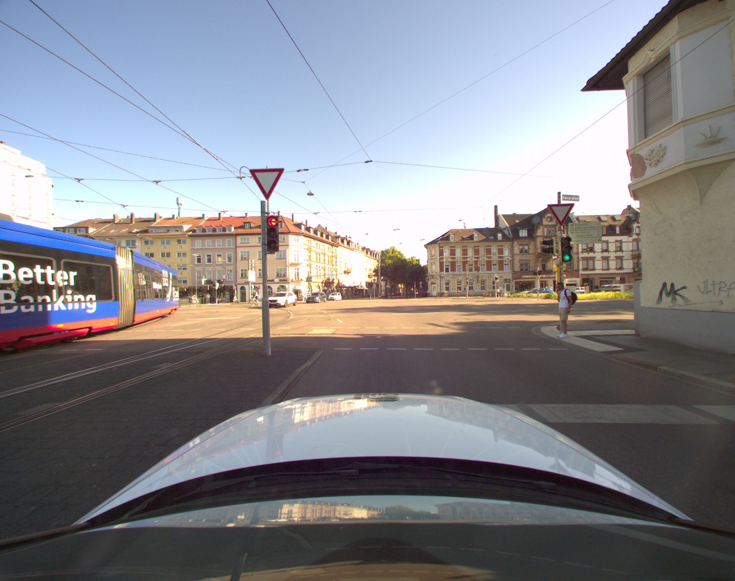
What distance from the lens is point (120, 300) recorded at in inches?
394

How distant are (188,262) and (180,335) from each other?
5913 centimetres

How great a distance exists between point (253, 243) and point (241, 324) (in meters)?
50.8

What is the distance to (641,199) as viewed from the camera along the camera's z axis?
24.6 ft

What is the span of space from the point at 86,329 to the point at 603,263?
74662 millimetres

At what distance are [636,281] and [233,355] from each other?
10771 millimetres

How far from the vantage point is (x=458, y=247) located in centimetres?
5748

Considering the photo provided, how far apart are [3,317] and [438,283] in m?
55.8

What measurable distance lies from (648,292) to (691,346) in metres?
1.62

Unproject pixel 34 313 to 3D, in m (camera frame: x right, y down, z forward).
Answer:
(-8.73, 0.61, 7.10)

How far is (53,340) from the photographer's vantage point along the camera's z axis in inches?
299

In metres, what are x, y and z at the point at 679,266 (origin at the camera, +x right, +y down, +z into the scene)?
(7.37, -0.53, 6.59)

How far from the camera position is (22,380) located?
467 centimetres

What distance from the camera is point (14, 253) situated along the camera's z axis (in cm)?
673

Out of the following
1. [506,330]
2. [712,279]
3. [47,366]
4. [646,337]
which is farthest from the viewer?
[506,330]

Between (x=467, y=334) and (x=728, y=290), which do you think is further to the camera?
(x=467, y=334)

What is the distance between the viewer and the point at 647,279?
24.3ft

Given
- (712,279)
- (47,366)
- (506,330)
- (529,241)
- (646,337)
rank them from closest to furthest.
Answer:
(47,366)
(712,279)
(646,337)
(506,330)
(529,241)

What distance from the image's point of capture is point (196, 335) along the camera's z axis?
9.43 metres

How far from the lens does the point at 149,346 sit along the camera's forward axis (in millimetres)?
7583

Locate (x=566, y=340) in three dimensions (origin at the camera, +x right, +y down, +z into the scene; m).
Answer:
(5.55, 1.47, 7.85)

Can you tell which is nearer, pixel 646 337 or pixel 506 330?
pixel 646 337

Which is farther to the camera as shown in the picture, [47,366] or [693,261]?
[693,261]
